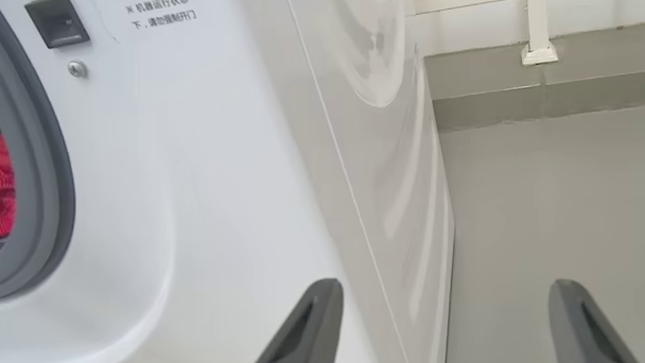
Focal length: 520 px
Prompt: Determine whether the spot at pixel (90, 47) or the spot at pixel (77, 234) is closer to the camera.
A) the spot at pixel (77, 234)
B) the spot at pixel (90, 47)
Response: B

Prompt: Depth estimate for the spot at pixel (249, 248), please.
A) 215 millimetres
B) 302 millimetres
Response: B

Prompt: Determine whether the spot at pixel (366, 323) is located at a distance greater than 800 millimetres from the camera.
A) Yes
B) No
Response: B

